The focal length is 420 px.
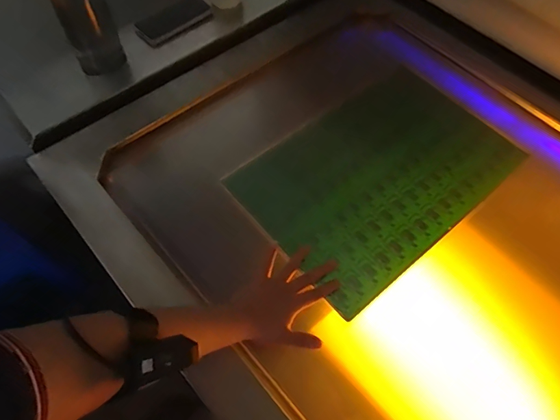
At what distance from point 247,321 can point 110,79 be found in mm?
538

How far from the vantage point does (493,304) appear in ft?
3.162

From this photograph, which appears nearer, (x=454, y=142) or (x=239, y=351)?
(x=239, y=351)

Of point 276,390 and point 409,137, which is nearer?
point 276,390

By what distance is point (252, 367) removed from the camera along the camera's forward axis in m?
0.561

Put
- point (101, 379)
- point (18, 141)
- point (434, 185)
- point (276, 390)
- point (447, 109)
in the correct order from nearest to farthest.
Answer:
point (101, 379) → point (276, 390) → point (434, 185) → point (447, 109) → point (18, 141)

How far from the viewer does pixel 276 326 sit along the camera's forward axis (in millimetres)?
587

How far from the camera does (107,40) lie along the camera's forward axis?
0.761 meters

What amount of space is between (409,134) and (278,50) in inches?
12.67

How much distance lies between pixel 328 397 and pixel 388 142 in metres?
0.466

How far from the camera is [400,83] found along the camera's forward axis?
89.5 centimetres

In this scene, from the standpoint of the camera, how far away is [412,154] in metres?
0.784

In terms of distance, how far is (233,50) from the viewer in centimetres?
84.4

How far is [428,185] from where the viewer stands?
2.433ft

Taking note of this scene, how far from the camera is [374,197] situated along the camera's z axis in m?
0.728

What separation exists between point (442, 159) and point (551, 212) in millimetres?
358

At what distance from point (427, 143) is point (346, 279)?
33.4cm

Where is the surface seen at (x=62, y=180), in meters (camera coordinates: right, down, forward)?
(-0.351, -0.048, 0.673)

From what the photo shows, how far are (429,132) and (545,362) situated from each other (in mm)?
532

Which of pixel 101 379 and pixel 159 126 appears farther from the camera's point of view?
pixel 159 126

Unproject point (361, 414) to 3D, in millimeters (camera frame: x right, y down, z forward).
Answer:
(113, 285, 579)

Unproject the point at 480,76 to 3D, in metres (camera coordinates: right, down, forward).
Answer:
(0.475, -0.316, 0.989)

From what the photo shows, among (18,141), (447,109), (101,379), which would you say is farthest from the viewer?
(18,141)
